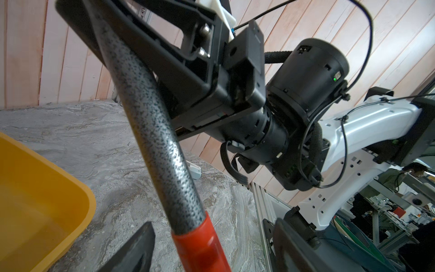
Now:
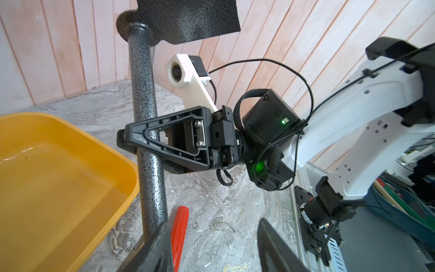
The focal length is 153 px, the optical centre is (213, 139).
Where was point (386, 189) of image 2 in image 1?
[337, 221]
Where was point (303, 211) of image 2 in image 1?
[272, 245]
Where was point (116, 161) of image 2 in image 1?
[63, 185]
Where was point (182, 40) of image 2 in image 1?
moved
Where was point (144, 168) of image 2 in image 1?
moved
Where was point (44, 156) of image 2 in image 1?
out of view
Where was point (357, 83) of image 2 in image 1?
moved
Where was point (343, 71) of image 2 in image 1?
hidden
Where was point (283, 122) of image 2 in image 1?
moved
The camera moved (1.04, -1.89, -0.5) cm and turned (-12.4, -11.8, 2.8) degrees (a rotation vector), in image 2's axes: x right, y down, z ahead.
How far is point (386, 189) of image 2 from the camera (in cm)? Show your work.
Same point in image 1: (337, 221)
Lens distortion: small
Corrected for the turn = (337, 221) rotated by (12.4, 11.8, -2.8) degrees = (388, 187)
Parallax in x = 388 - 386 = 2 px, too small to triangulate
Depth: about 57.1 cm
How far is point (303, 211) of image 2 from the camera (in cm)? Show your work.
Same point in image 1: (272, 245)
Lens distortion: small, but non-square pixels can throw off triangulation
Depth: about 43.8 cm
